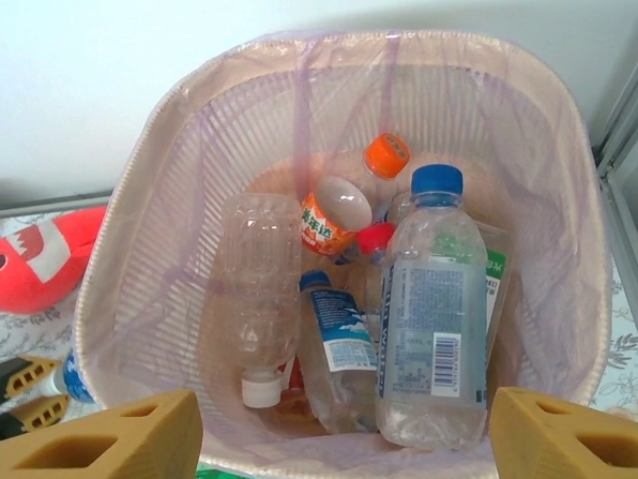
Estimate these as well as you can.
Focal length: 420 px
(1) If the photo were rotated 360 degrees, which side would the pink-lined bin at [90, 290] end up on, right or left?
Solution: left
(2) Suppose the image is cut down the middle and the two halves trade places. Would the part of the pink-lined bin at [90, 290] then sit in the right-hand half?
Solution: yes
